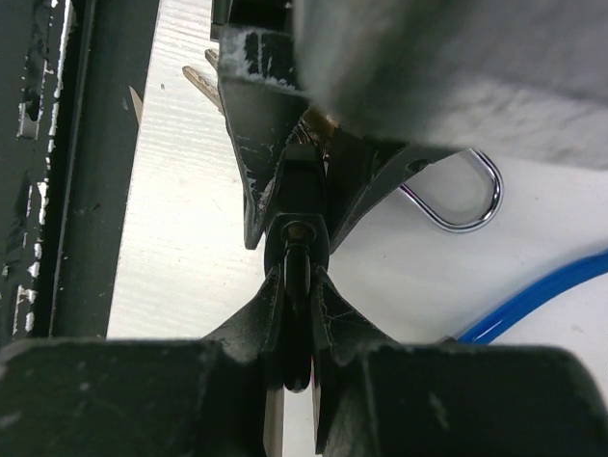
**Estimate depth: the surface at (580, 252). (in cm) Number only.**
21.4

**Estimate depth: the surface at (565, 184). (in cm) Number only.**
20.8

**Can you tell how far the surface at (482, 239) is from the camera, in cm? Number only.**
21.4

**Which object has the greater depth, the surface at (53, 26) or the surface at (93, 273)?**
surface at (93, 273)

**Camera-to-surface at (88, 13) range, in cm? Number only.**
20.2

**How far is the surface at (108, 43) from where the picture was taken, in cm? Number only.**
20.7

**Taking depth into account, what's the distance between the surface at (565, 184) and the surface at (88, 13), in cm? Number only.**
27.9

